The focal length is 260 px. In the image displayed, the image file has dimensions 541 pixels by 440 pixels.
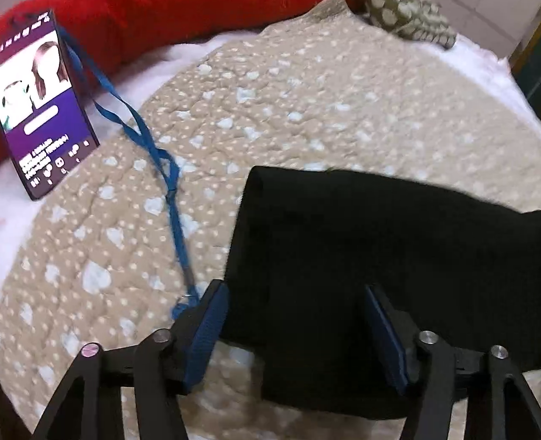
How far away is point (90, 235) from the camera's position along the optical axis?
130 mm

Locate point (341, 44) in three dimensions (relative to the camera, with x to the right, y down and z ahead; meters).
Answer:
(0.109, -0.287, 0.345)

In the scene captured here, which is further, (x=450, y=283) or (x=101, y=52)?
(x=101, y=52)

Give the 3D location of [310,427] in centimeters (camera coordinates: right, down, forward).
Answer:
(1.8, 10.6, 10.2)

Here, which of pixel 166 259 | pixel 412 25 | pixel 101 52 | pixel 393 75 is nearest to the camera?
pixel 166 259

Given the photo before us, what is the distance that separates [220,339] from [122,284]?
2.34 inches

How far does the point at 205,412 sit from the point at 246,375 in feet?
0.097

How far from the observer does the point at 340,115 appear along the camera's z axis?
22.4cm

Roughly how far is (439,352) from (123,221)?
166 mm

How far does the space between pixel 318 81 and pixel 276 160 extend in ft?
0.446

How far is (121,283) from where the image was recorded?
0.395ft

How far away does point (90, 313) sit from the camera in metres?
0.107

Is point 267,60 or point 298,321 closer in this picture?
point 298,321

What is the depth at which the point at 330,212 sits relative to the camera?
15.0 centimetres

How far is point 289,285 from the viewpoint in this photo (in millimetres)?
133

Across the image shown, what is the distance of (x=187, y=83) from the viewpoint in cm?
21.8

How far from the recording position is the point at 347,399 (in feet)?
0.338

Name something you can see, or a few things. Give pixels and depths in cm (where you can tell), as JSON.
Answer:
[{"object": "black pants", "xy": [382, 269], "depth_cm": 13.8}, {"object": "green dotted cushion", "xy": [403, 6]}, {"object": "phone", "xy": [41, 104]}, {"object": "beige dotted quilt", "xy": [297, 95], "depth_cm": 22.8}]
